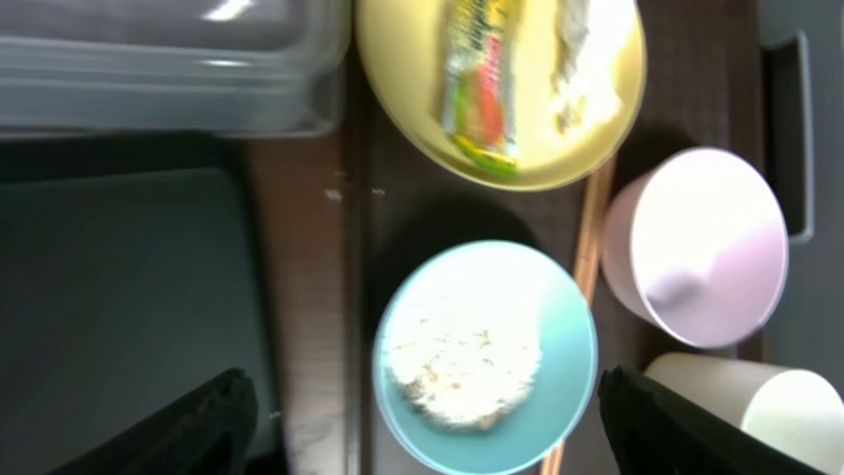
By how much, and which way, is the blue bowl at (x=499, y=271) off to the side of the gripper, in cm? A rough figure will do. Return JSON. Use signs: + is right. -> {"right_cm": 4}
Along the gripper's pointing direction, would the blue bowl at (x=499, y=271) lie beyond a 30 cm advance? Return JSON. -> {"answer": false}
